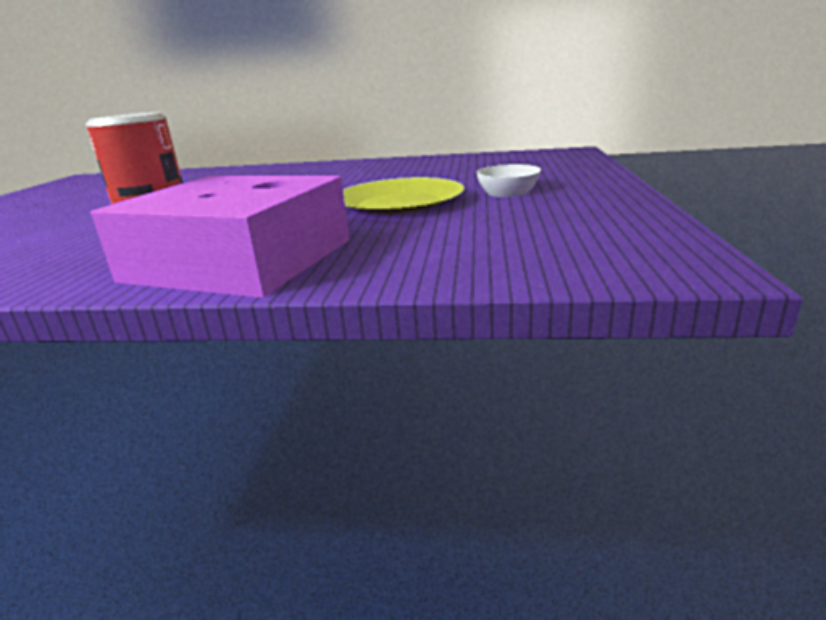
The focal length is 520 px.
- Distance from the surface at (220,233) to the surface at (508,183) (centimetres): 34
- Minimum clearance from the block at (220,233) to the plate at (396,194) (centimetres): 6
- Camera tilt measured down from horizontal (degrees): 25
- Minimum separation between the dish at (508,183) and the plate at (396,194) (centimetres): 2
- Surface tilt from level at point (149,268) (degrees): 90
